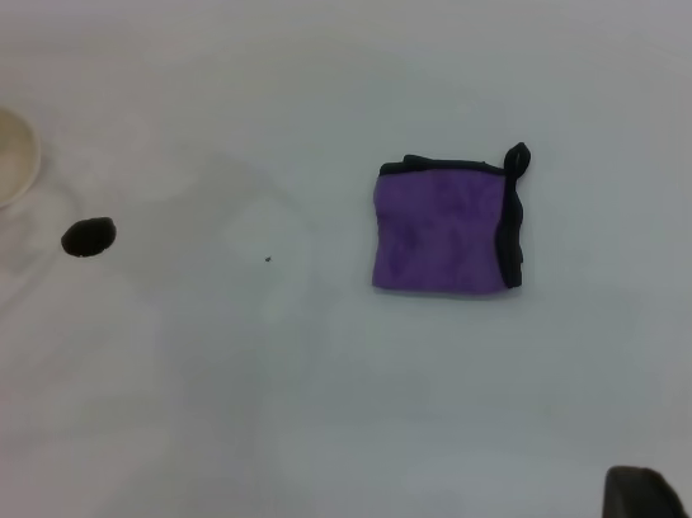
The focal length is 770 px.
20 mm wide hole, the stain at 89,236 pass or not no
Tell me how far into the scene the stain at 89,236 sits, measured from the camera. 24.5 in
